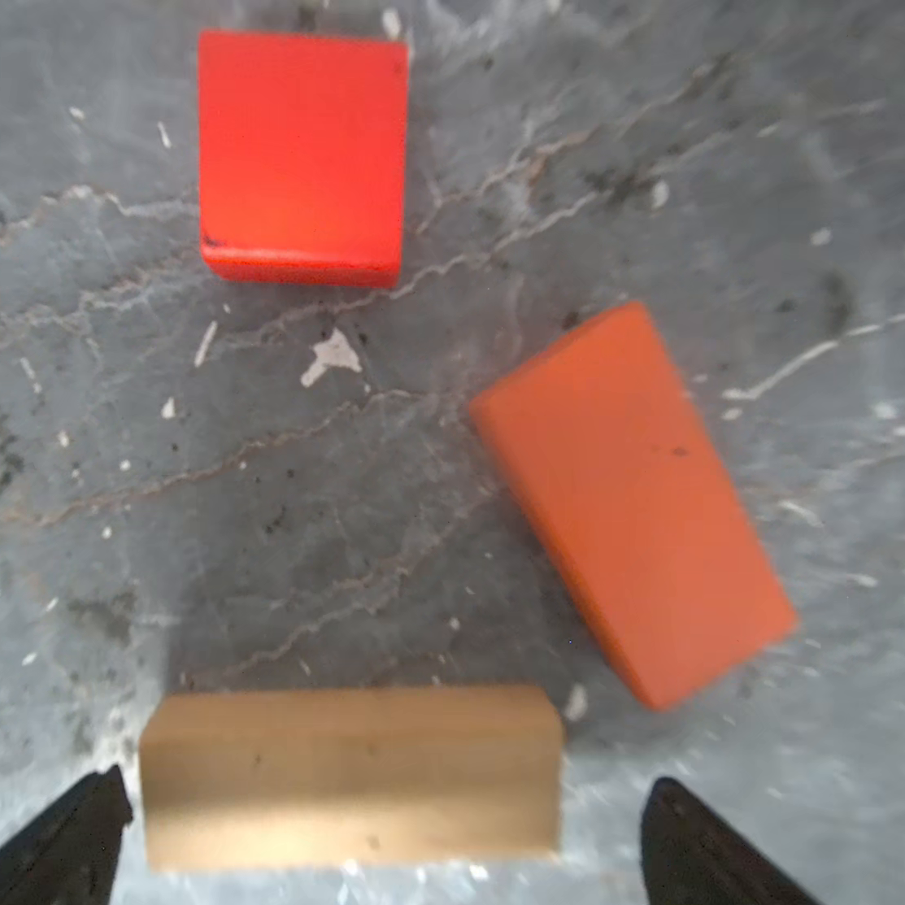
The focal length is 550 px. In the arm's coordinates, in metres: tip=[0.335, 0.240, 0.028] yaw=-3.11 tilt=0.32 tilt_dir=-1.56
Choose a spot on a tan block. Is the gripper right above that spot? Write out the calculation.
Tan block: pixel (349, 815)
Going straight down, the gripper lands at: (376, 791)
Error right in the picture ≈ -0.004 m
Error up in the picture ≈ -0.004 m
Picture right, in the arm's axes = (cos(yaw), sin(yaw)) = (cos(-3.11), sin(-3.11)) = (-1.000, -0.032)
Picture up, in the arm's axes = (-sin(yaw), cos(yaw)) = (0.032, -1.000)
Move = error right × picture right + error up × picture up = -0.004 × (-1.000, -0.032) + (-0.004) × (0.032, -1.000) = (0.004, 0.004) m
Target = tip + move = (0.335, 0.240) + (0.004, 0.004) = (0.339, 0.244) m
Length of the move = √(0.004² + 0.004²) = 0.006 m
Lined up (within 0.02 m)? 0.006 < 0.02, so yes
